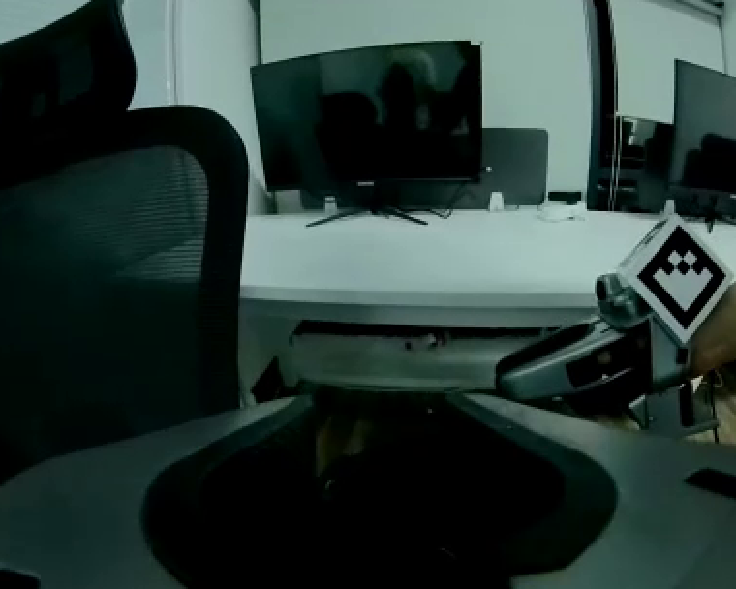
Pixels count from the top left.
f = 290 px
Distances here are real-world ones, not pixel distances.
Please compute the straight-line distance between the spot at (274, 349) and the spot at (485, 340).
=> 1062 mm
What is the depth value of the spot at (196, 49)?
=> 701 mm
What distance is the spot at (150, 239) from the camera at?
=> 224 mm
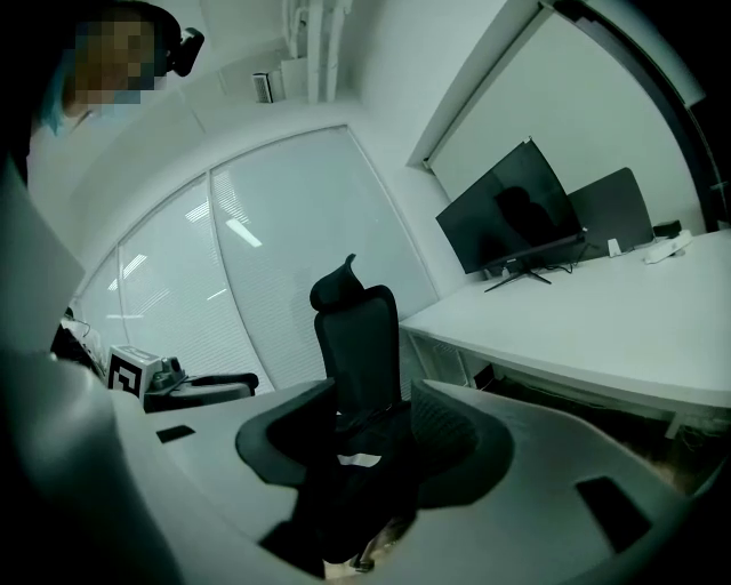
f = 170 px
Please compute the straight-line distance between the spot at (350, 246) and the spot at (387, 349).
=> 770 mm
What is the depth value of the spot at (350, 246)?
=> 1100 mm
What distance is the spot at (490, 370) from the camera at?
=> 1169 mm
